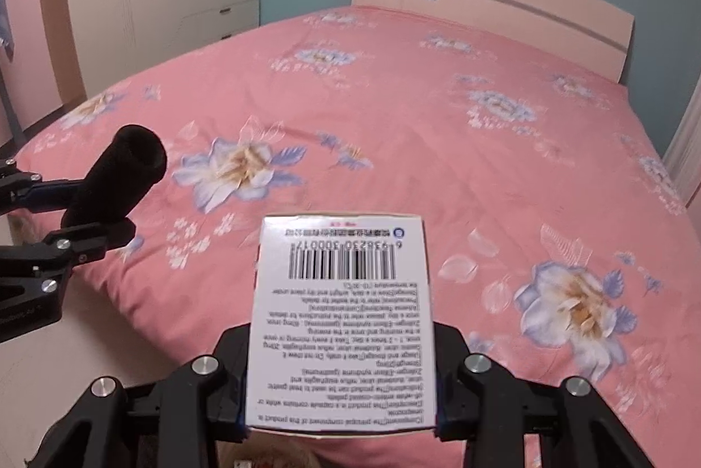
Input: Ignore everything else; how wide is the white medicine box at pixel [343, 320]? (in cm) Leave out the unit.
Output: 4.1
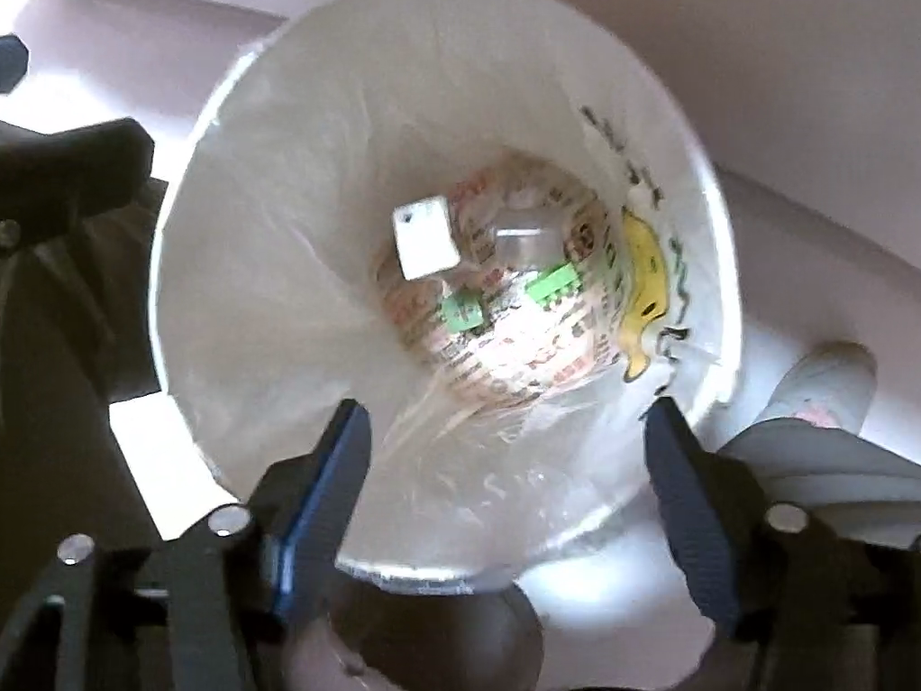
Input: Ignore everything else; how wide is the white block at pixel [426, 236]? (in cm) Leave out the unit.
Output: 3.9
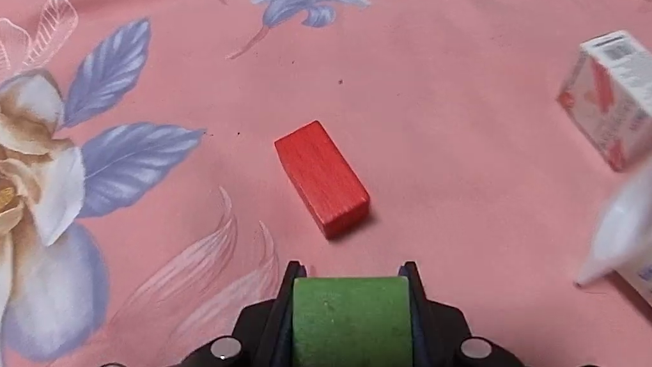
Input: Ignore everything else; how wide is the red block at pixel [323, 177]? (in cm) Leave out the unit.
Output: 2.2
